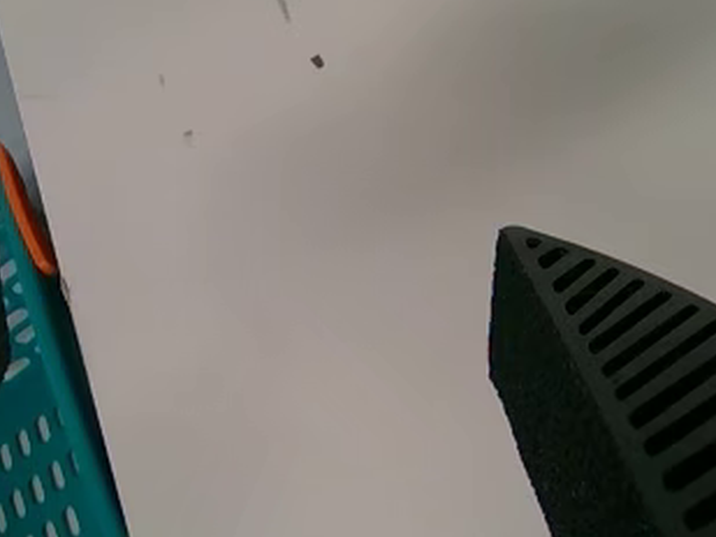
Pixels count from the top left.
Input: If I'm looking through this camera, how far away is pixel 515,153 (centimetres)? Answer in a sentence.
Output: The camera sees pixel 515,153 at a depth of 29.2 cm.
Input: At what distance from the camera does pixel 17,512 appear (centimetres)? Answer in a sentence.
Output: Pixel 17,512 appears at a camera distance of 40.0 cm.
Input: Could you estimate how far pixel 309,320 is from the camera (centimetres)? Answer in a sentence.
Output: Measured from the camera, pixel 309,320 is 30.1 cm away.
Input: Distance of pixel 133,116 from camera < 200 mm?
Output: No.
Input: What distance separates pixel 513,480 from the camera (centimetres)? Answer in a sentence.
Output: The camera sees pixel 513,480 at a depth of 25.8 cm.
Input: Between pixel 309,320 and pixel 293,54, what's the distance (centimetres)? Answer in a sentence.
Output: Measured in 3D, the distance from pixel 309,320 to pixel 293,54 is 10.7 cm.
